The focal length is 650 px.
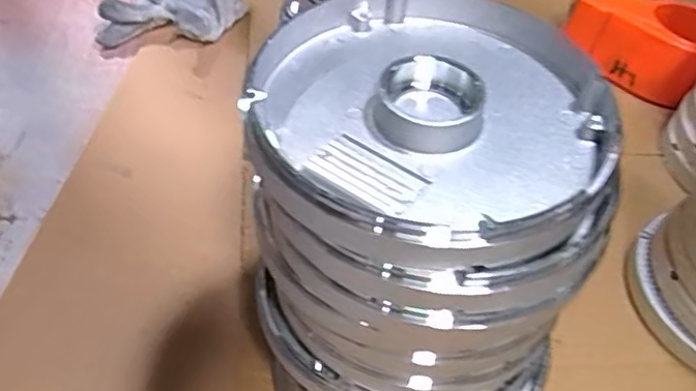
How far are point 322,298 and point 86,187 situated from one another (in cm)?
29.9

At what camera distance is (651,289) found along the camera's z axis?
428 millimetres

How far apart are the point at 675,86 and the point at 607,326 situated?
0.25m

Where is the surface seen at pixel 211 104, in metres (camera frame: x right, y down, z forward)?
(-0.113, -0.075, 0.540)

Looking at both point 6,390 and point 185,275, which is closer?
point 6,390

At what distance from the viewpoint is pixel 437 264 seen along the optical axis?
0.673ft

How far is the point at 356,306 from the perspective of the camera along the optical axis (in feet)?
0.77

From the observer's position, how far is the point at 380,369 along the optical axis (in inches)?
10.64

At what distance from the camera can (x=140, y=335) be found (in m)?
0.41

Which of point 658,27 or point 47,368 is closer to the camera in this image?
point 47,368

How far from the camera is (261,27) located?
0.60m

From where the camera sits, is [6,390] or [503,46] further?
[6,390]

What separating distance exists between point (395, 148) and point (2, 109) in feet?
1.36

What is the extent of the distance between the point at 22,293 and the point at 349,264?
0.30 metres

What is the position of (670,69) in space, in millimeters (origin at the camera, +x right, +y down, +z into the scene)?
(273, -106, 554)

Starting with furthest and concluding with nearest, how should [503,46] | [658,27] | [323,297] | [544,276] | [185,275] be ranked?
[658,27], [185,275], [503,46], [323,297], [544,276]

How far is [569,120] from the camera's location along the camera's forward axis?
0.26m

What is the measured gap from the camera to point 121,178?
19.13 inches

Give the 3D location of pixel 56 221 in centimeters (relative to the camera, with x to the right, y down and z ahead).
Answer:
(-20.8, 1.9, 46.1)

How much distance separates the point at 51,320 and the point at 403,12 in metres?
0.30

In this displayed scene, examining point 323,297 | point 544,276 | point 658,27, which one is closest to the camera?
point 544,276

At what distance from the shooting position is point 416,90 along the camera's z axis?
25.6 cm

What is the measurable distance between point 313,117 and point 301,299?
73 millimetres
